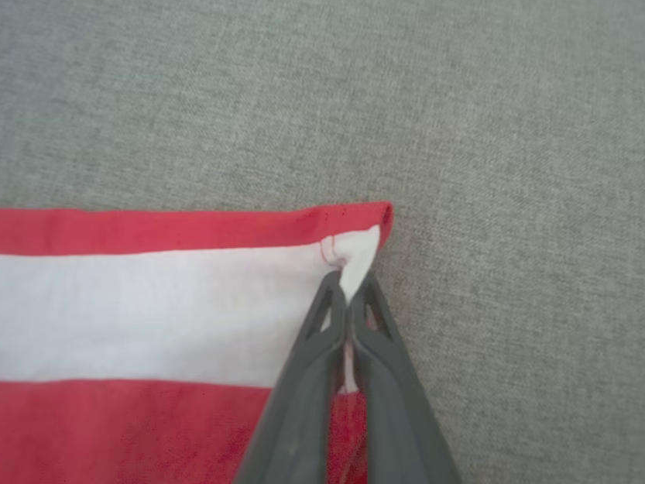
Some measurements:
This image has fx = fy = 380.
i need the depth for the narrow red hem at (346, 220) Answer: 0.114m
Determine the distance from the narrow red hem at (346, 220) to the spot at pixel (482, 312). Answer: 0.048m
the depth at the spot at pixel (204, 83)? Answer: 0.131m
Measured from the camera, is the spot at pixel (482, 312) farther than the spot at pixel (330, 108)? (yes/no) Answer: no
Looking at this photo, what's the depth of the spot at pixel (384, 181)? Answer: 0.117m
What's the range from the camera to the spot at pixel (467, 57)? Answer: 0.127m
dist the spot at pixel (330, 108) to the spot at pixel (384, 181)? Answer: 0.030m
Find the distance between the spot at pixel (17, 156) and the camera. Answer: 0.129m
